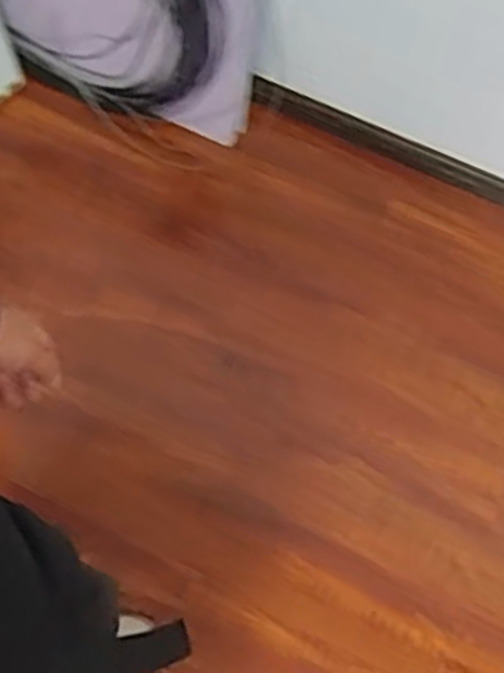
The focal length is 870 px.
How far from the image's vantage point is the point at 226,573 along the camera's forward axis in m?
1.306

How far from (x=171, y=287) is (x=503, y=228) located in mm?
609

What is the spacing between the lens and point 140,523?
52.55 inches

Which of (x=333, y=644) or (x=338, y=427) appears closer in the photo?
(x=333, y=644)

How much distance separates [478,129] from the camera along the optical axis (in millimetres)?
1697

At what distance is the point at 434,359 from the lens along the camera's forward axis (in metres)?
1.484

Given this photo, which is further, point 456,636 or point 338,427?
point 338,427

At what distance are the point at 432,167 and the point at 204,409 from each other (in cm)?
62.6

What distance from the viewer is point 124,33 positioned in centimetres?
153.7

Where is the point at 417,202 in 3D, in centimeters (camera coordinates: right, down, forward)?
(30.4, -24.4, 158.8)

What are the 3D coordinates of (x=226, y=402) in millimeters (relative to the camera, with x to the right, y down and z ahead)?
(-42, 107, 1435)

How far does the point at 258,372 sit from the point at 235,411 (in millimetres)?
80

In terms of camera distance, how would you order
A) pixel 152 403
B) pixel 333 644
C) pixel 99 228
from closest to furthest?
pixel 333 644 < pixel 152 403 < pixel 99 228

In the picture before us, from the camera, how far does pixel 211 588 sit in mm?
1297

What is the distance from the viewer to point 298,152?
1.637 metres

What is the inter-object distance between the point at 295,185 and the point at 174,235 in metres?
0.242

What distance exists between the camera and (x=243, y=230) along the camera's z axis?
1.580 meters

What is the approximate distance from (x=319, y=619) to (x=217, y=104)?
92.6cm

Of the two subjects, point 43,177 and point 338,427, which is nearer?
point 338,427

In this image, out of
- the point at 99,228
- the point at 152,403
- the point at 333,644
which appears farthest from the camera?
the point at 99,228

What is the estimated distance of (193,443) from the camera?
140.1cm

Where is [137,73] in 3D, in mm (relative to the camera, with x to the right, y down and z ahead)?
(-205, -474, 1593)

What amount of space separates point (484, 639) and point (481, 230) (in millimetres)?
704
